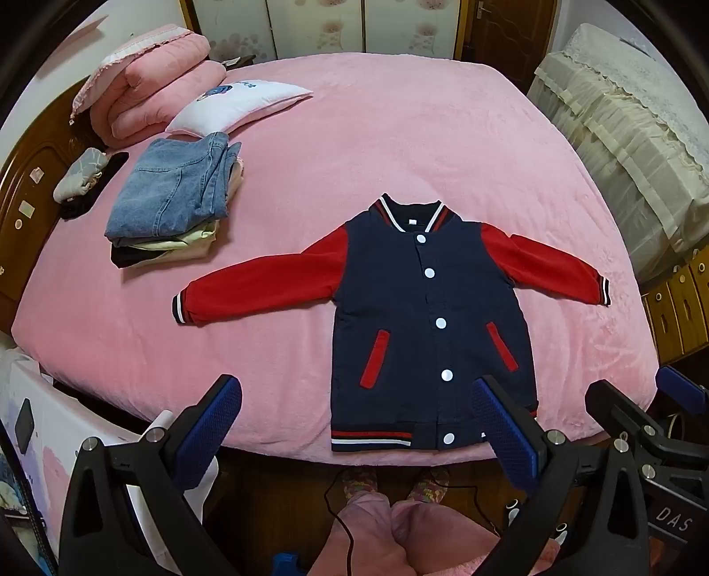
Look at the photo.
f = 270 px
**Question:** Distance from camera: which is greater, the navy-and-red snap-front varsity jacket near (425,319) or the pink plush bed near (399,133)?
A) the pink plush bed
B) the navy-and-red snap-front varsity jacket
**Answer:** A

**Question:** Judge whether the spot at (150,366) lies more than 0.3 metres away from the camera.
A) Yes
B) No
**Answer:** A

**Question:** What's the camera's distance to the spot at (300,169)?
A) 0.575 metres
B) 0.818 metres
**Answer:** A

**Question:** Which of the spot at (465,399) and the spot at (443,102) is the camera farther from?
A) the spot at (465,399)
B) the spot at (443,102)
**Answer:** B

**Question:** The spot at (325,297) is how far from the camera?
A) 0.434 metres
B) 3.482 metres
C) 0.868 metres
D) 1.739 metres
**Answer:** A

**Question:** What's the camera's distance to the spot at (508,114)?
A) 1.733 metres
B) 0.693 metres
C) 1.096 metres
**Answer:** B

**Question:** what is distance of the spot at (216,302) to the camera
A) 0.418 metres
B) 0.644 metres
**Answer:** A

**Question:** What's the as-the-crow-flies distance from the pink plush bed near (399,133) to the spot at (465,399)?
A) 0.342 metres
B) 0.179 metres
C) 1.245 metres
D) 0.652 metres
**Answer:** D

